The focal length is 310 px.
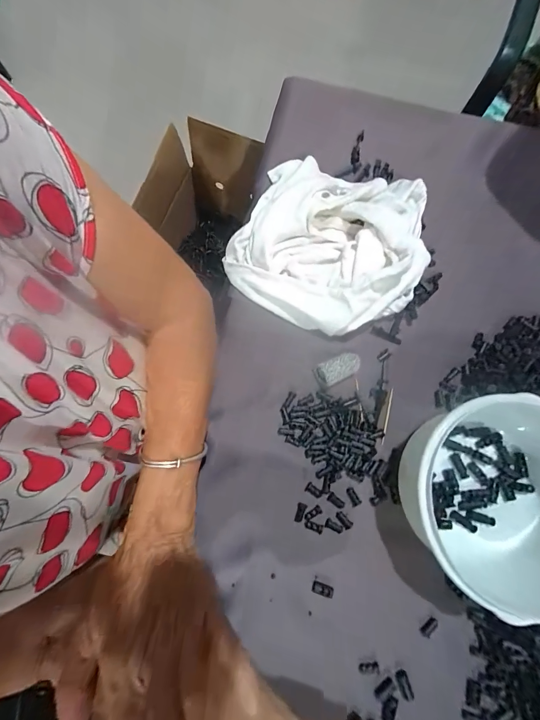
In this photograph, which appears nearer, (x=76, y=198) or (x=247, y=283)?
(x=76, y=198)

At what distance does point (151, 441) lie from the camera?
0.829ft

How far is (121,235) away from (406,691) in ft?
1.436

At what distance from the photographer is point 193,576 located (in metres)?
0.222

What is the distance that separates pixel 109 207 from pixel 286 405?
0.737 ft

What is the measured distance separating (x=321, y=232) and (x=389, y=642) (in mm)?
400

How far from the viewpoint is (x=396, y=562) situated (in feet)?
0.982

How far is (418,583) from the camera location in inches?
11.60

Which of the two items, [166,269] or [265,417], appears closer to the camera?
[166,269]

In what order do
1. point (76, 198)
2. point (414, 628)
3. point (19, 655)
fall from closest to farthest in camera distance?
point (76, 198), point (19, 655), point (414, 628)

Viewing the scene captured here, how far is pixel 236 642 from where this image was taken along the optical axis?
0.192 meters

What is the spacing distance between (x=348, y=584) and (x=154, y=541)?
18.8cm

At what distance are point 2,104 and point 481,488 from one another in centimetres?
43.9

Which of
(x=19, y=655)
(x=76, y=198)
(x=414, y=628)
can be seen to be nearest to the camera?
(x=76, y=198)

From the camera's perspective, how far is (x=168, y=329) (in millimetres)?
262

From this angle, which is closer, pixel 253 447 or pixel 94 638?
pixel 94 638

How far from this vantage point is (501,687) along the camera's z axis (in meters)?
0.273

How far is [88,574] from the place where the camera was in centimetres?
24.4

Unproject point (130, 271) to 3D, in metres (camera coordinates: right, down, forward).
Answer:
(-0.103, -0.065, 0.230)

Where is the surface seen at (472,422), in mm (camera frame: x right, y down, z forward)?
(208, 64, 322)

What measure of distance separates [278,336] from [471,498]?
248mm

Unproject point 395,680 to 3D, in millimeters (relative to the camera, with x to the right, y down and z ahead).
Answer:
(110, 282, 276)

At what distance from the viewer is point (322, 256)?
1.117 feet
